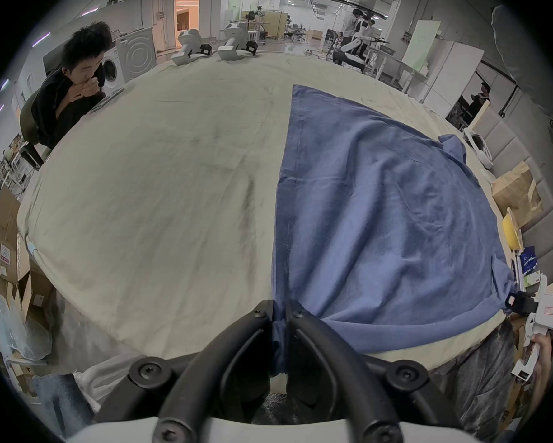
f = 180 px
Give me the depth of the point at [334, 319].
13.9 centimetres
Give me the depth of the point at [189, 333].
12.0 centimetres
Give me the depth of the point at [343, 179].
20.4 centimetres
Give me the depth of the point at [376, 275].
16.1 centimetres
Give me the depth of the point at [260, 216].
17.4 centimetres
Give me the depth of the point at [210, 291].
13.8 centimetres
